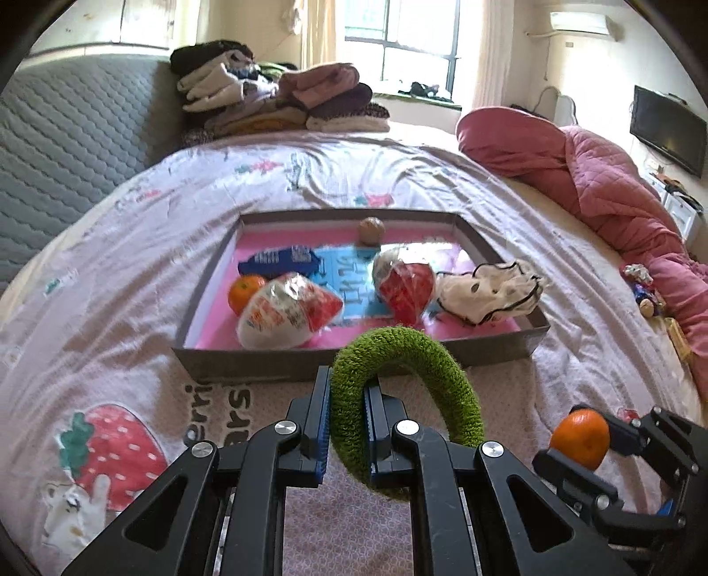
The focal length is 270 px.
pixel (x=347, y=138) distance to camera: 29.7 inches
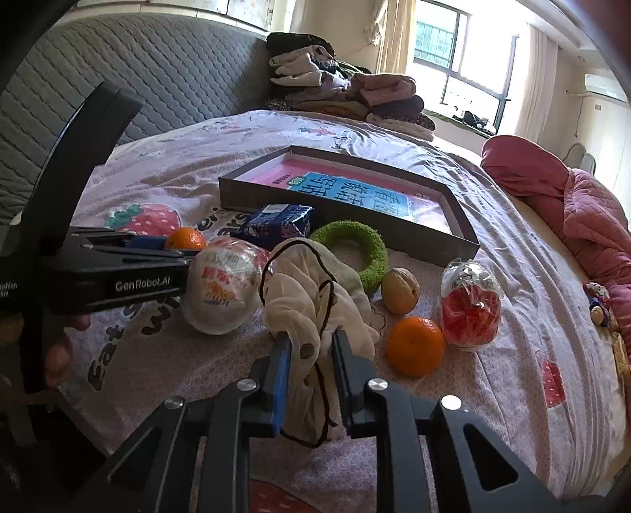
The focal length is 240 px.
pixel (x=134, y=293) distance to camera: 3.5 inches
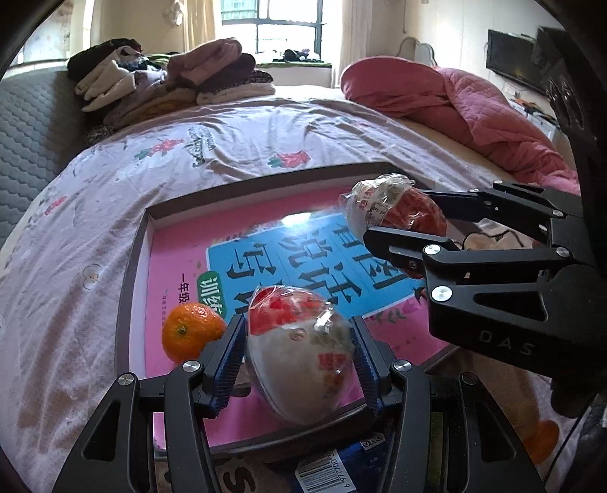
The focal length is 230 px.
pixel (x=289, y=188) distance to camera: 9.9 inches
